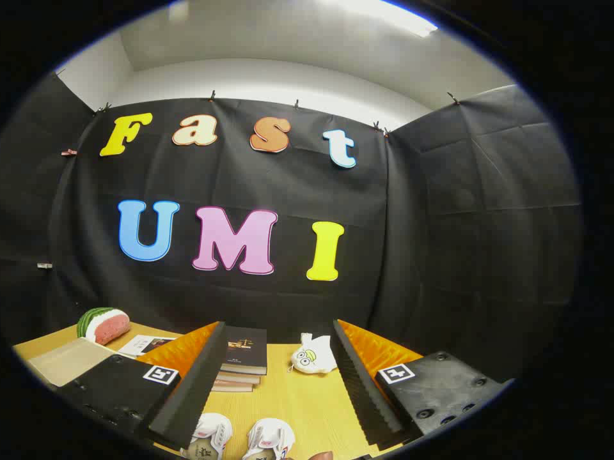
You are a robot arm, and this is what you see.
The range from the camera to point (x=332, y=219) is 103 centimeters.
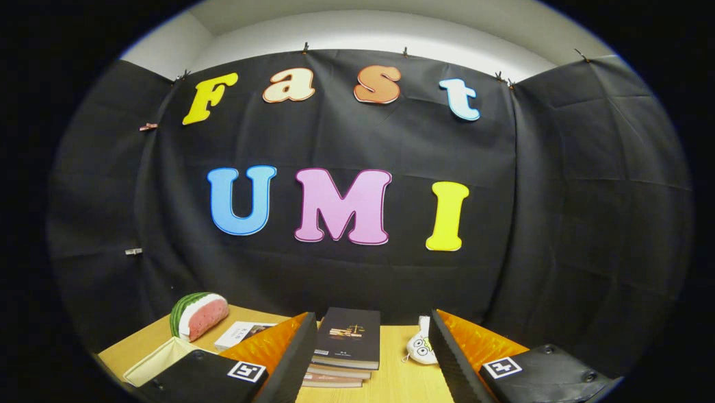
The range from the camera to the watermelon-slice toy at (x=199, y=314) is 50 centimeters.
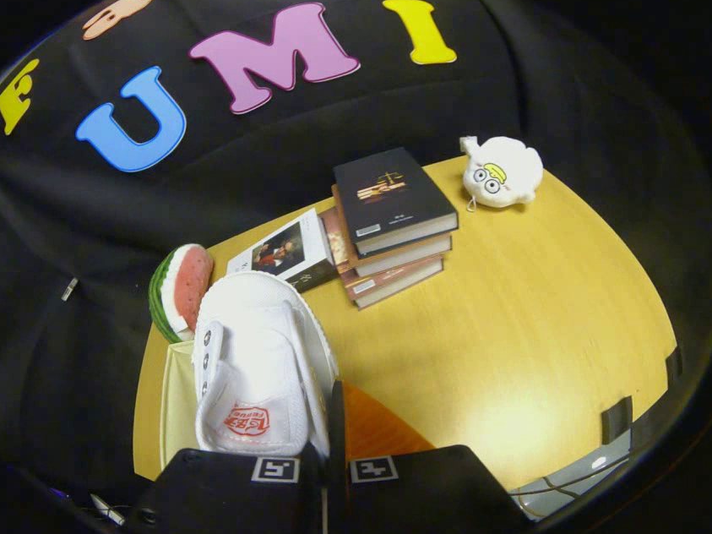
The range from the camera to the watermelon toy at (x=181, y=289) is 54 centimeters.
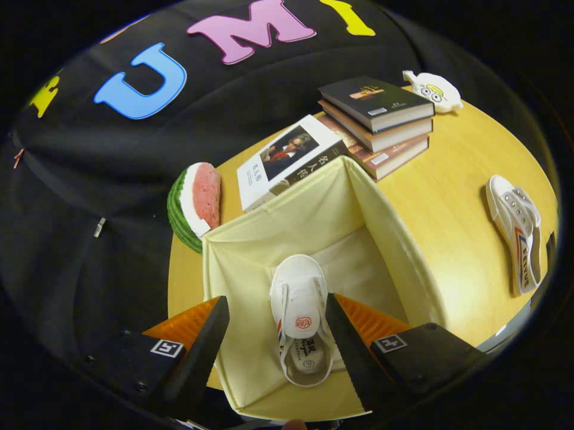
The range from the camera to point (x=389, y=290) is 25 centimeters.
